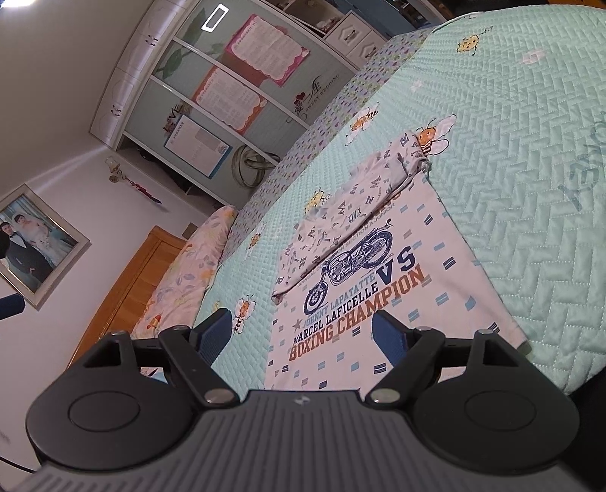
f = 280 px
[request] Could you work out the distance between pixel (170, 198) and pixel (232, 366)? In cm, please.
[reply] 261 centimetres.
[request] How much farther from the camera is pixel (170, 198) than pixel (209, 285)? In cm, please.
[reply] 132 centimetres.
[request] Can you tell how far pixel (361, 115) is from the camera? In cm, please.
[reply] 84 centimetres.
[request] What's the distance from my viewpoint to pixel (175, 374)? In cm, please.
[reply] 7 centimetres.
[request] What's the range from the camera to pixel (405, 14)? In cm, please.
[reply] 313 centimetres.
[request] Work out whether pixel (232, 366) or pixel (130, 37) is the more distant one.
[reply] Pixel (130, 37).
